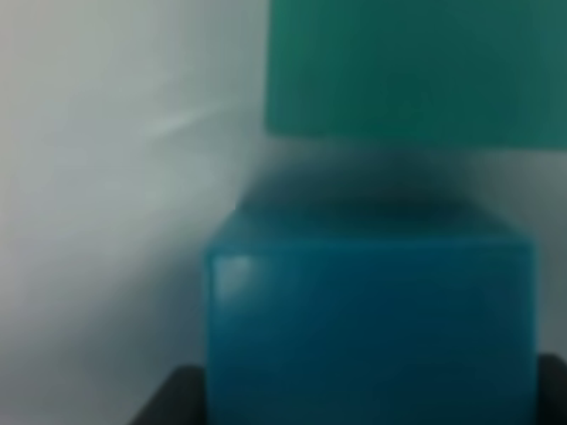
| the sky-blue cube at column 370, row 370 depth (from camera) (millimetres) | 103 |
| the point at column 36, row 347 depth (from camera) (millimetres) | 141 |
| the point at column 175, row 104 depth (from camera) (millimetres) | 135 |
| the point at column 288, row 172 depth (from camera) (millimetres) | 134 |
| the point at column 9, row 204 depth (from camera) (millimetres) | 138 |
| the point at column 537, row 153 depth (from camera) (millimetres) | 134 |
